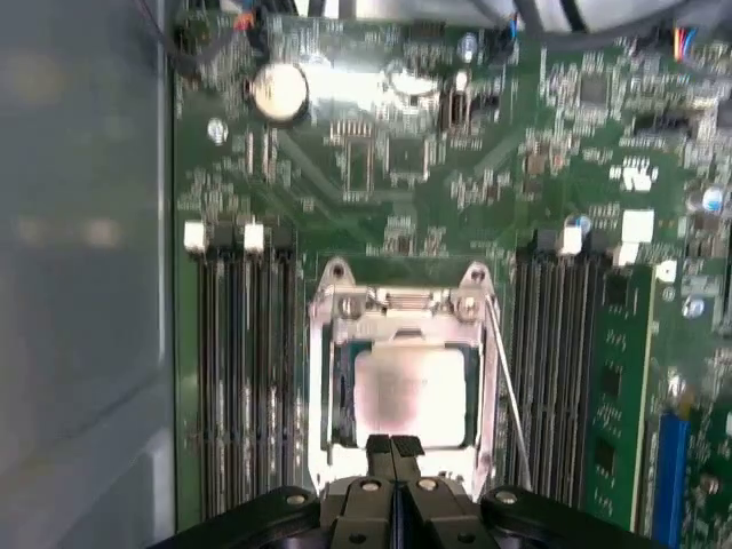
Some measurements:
How far is the green motherboard @ column 378, row 228 away from the surface at column 544, row 157?
[A] 1.3in
[B] 13.3in
[C] 6.2in
[D] 2.8in
Answer: [D]
I want to know how far the cpu @ column 412, row 395 is from the surface at column 153, row 467.
[A] 1.4in
[B] 2.4in
[C] 0.8in
[D] 4.1in
Answer: [D]
Need depth of the cpu @ column 412, row 395 from the camera.
[A] 7.0in
[B] 13.2in
[C] 3.7in
Answer: [A]
closest to cam between the surface at column 188, row 246 and the surface at column 498, row 273?
[A] the surface at column 498, row 273
[B] the surface at column 188, row 246
Answer: [B]
